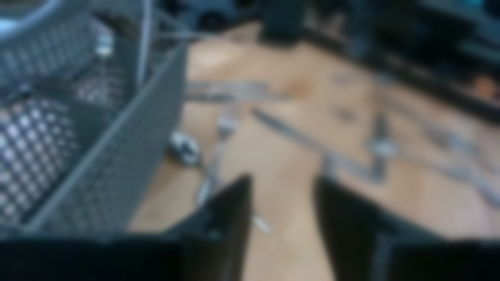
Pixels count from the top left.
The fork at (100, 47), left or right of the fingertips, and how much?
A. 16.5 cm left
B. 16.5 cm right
A
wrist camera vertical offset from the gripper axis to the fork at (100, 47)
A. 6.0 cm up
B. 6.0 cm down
A
